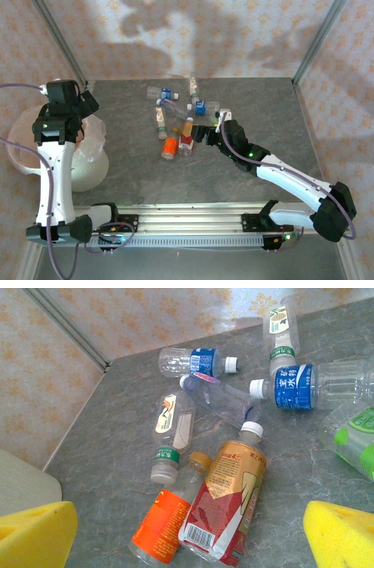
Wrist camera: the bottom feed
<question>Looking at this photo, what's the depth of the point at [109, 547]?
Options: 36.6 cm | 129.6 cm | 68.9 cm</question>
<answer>36.6 cm</answer>
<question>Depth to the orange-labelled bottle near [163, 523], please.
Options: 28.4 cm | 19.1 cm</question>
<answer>28.4 cm</answer>
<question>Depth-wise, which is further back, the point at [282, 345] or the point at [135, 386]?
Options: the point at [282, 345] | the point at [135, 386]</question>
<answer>the point at [135, 386]</answer>
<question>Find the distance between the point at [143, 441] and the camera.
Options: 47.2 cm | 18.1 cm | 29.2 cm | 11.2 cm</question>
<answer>47.2 cm</answer>
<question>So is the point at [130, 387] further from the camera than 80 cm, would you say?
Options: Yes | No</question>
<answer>No</answer>
